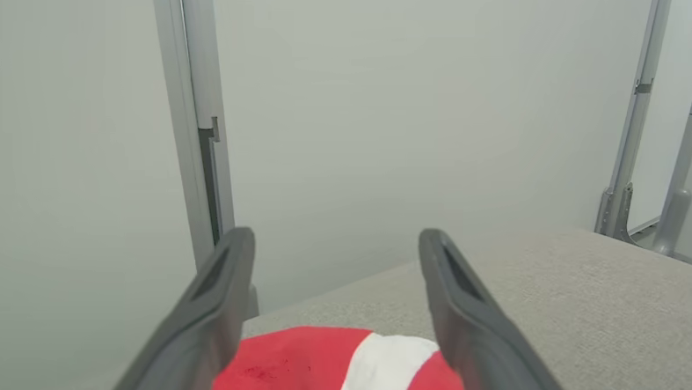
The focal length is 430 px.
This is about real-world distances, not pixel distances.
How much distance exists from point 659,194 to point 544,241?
37.07 inches

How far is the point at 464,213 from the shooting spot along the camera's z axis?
862 millimetres

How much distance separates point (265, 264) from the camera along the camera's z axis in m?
0.671

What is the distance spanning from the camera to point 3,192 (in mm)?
472

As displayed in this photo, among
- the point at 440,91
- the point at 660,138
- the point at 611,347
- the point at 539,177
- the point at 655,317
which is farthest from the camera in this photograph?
the point at 660,138

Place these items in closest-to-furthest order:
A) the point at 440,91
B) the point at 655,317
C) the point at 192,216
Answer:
the point at 655,317 < the point at 192,216 < the point at 440,91

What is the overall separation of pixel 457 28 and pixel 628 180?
672 mm

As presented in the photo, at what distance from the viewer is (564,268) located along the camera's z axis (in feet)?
1.531

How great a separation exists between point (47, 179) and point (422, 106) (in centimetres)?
54.4

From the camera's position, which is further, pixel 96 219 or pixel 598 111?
pixel 598 111

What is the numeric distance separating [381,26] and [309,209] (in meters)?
0.295

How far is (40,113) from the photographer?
0.470 metres

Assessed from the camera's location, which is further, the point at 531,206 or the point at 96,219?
the point at 531,206

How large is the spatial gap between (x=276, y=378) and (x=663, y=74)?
1.200m

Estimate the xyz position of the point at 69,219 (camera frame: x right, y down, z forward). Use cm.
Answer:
(-33.2, 3.0, 51.4)

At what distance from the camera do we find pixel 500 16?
0.751 m

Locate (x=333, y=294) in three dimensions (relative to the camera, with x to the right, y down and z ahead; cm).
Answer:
(-1.2, 10.4, 43.9)

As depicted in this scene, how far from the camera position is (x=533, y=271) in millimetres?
458

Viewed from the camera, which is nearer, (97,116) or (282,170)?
(97,116)

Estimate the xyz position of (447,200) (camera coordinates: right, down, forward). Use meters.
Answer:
(0.196, 0.012, 0.825)

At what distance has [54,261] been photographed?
0.518 m

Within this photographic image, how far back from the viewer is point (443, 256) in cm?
9.4

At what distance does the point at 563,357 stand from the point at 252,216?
1.458ft
